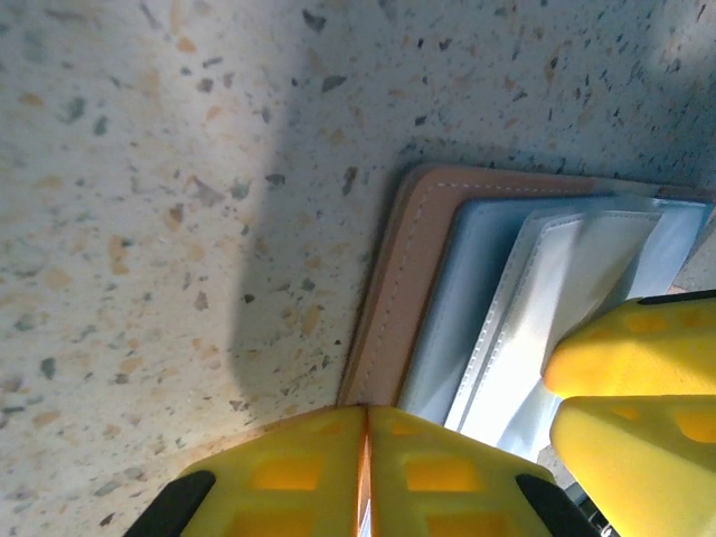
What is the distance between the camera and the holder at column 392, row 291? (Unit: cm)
7.8 centimetres
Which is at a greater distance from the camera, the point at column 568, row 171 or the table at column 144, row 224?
the point at column 568, row 171
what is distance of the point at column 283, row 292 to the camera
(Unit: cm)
6.8 centimetres
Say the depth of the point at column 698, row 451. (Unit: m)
0.084 metres
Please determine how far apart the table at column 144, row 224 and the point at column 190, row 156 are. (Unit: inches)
0.4 inches
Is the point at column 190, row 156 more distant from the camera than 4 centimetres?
yes
